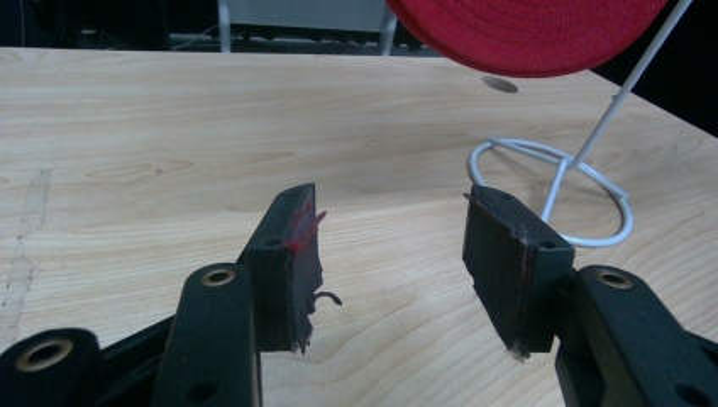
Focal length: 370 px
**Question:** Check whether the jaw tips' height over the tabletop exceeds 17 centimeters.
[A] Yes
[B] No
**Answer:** B

